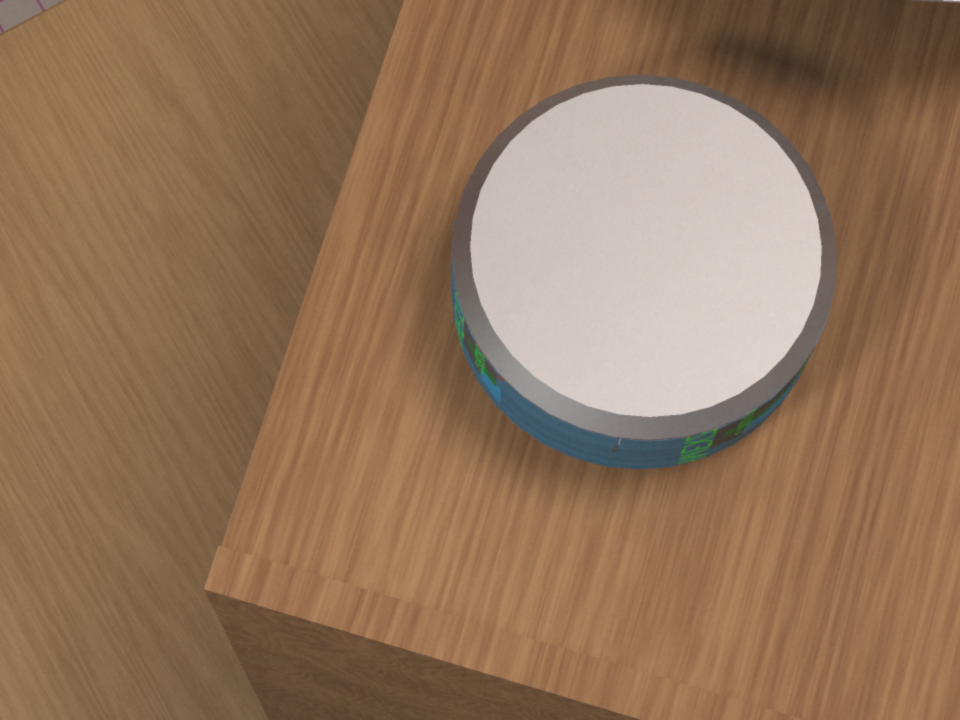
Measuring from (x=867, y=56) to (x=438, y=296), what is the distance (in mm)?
119

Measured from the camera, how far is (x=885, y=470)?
553mm

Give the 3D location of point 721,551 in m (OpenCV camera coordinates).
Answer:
(0.055, 0.043, 0.547)

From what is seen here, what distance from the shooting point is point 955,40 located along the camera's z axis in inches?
22.96

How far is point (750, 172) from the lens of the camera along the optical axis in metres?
0.535

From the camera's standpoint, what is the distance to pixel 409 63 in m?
0.580

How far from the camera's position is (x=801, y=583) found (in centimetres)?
54.5

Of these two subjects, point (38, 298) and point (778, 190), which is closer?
point (778, 190)

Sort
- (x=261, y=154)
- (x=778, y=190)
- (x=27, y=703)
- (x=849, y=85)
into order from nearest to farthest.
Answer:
1. (x=778, y=190)
2. (x=849, y=85)
3. (x=27, y=703)
4. (x=261, y=154)

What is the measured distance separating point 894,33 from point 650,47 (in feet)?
0.194

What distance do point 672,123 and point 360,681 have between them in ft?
0.545

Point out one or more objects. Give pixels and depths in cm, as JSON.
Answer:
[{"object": "can", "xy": [641, 271], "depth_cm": 52.8}]

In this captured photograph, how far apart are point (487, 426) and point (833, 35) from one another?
12.8 cm

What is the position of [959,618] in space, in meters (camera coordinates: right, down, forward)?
(0.108, 0.058, 0.543)

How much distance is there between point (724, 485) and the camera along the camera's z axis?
551 millimetres

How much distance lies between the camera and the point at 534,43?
581 mm

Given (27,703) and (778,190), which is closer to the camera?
(778,190)

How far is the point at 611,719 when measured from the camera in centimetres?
54.7
